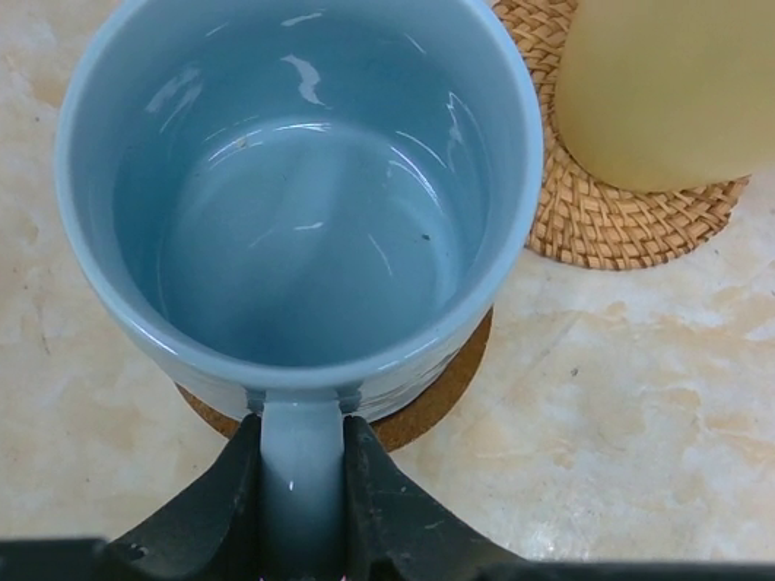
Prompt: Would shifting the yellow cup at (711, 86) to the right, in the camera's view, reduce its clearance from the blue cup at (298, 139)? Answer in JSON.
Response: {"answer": "no"}

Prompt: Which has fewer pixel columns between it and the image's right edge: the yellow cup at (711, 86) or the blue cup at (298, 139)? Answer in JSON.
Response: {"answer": "the yellow cup"}

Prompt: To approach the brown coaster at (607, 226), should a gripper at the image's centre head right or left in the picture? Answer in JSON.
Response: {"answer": "right"}

